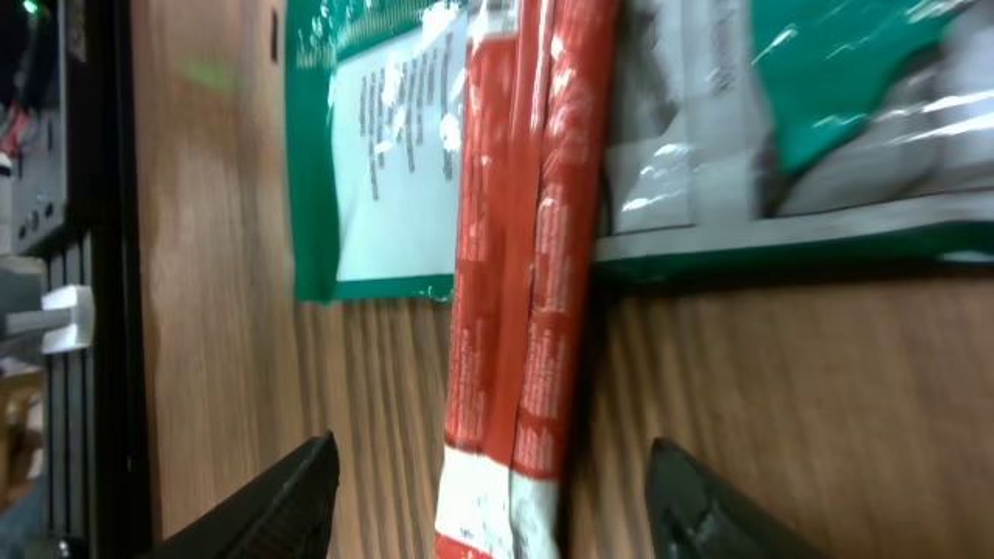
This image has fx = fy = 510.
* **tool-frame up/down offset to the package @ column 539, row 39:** Up 73 mm.
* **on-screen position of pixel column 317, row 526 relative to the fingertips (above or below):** Below.
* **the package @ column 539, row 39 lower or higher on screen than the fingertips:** Higher.
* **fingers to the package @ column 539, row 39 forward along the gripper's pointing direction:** 29 mm.
